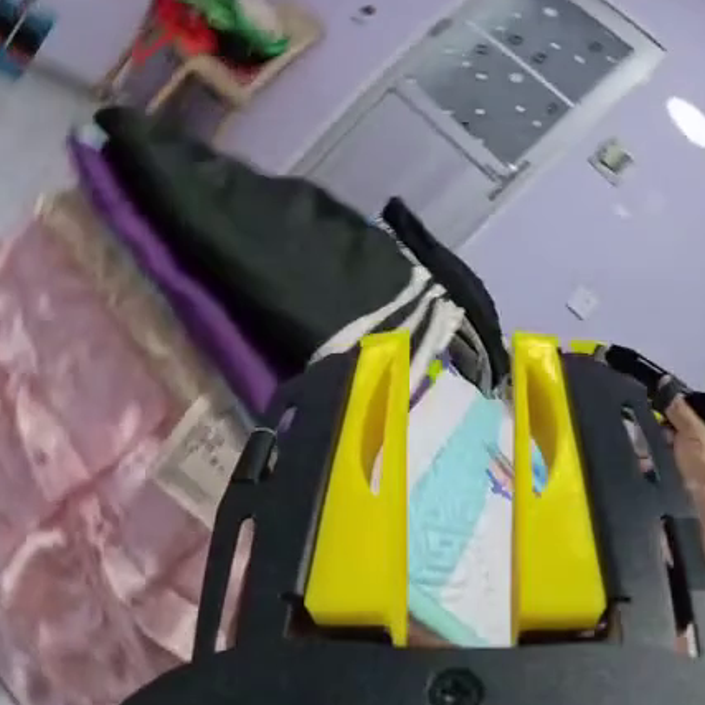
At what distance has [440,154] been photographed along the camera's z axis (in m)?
2.15

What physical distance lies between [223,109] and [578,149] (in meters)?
1.92

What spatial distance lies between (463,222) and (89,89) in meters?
2.10

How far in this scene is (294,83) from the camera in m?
2.40

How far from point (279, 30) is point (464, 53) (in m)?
1.01

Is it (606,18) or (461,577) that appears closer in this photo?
(461,577)

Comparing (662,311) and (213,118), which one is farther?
(213,118)

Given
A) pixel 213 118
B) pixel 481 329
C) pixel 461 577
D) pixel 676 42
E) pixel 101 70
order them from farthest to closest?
1. pixel 213 118
2. pixel 101 70
3. pixel 676 42
4. pixel 481 329
5. pixel 461 577

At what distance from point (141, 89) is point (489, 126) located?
5.998 feet

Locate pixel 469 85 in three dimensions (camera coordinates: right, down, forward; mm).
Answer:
(536, -1356, 2061)

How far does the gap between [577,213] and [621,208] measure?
219 mm

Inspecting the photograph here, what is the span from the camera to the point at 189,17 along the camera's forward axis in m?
1.82

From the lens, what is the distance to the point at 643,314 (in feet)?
6.07

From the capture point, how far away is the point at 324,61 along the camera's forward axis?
2.33 metres

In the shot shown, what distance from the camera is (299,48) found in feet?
7.43

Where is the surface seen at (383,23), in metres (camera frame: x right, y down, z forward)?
(0.082, -1.796, 2.187)

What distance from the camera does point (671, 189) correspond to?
1.74 metres

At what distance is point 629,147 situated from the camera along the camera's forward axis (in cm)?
179.2

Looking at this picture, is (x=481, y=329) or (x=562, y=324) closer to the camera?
(x=481, y=329)

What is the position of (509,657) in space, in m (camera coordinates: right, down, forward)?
(0.017, 0.039, 0.049)

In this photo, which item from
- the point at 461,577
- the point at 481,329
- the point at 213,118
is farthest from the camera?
the point at 213,118

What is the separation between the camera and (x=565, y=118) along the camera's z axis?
1.90m

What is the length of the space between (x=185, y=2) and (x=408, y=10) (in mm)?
1177
